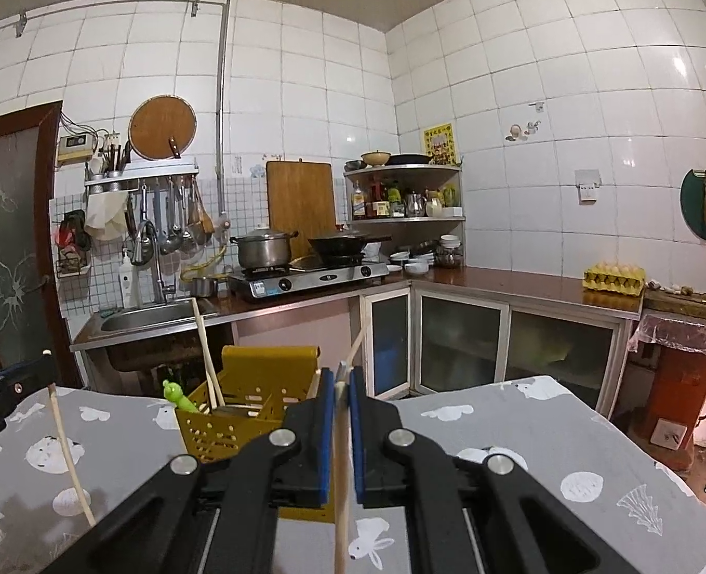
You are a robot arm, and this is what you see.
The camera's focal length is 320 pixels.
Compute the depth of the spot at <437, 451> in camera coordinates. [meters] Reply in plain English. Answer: It's about 0.07 metres away.
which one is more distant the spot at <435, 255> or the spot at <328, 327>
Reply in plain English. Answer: That would be the spot at <435, 255>.
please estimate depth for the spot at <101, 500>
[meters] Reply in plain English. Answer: Looks like 0.22 metres.
